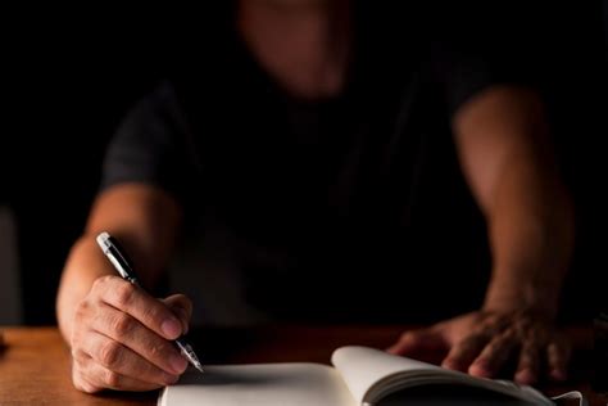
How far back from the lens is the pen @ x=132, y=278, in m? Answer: 0.966
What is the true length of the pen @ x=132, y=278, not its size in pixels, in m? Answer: 0.132
